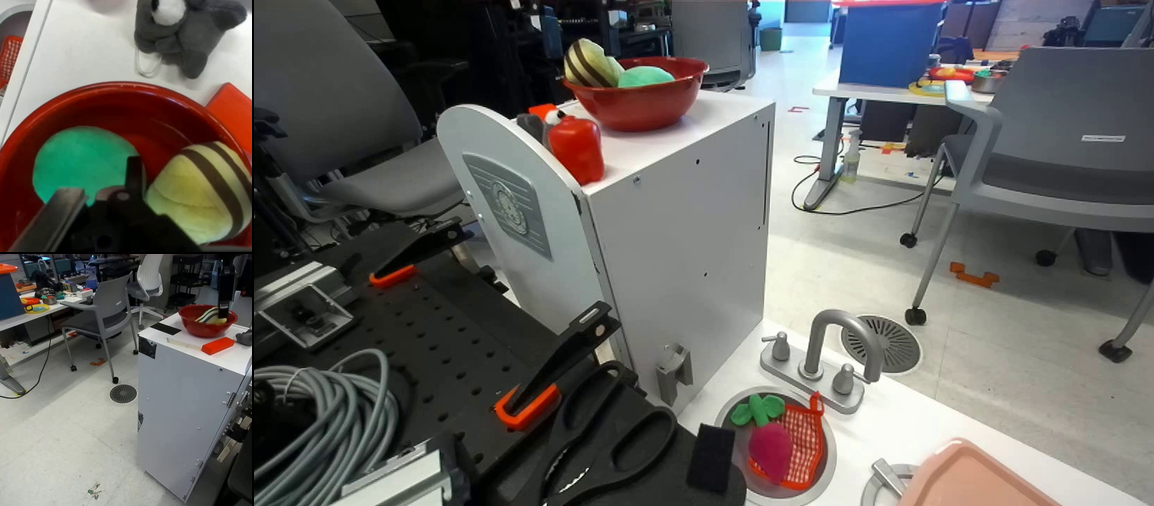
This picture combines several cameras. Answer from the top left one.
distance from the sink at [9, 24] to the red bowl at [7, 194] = 503mm
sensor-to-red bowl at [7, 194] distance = 199mm
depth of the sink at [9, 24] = 628mm
